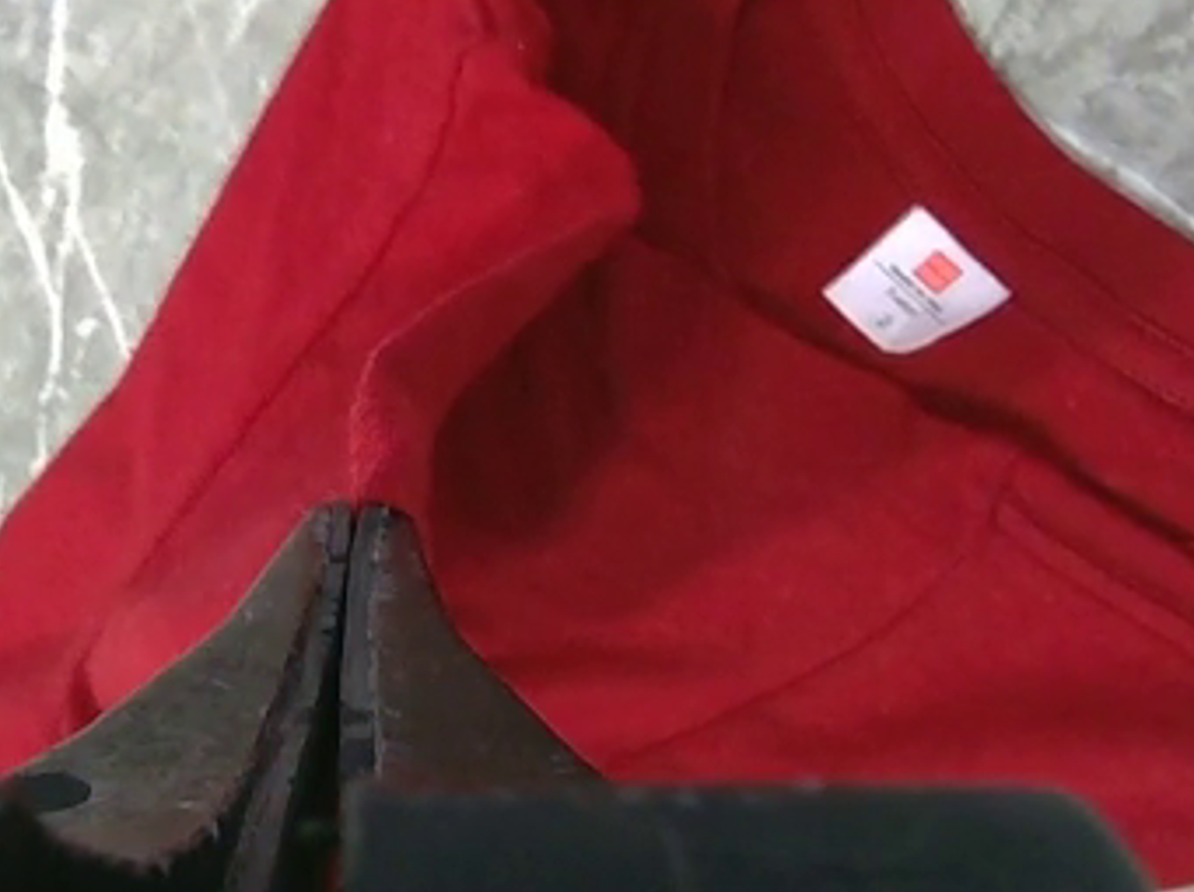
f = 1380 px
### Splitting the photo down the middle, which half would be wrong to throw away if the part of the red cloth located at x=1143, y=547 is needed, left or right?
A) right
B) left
A

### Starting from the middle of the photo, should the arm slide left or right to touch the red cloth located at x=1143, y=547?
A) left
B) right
B

